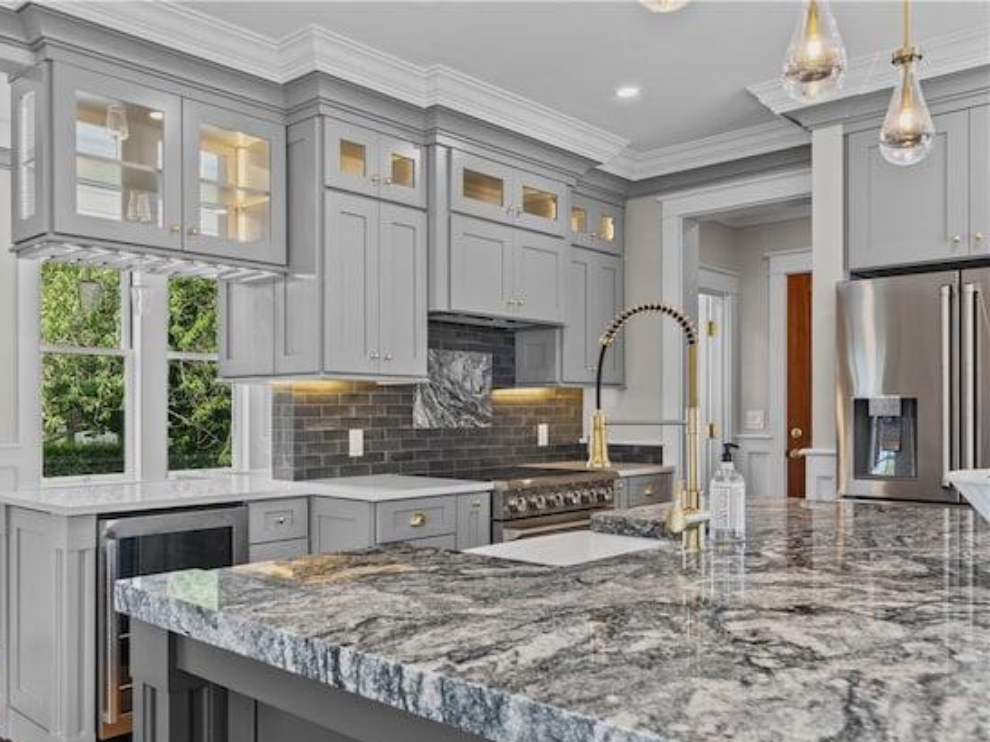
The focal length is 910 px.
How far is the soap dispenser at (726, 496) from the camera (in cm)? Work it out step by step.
Edges: (727, 442), (727, 538)
Physical size ~ 21.5 cm
Apparent size = 538 - 442 = 96 px
Distance = focal length * physical size / apparent size = 910 * 21.5 / 96 = 203.8 cm
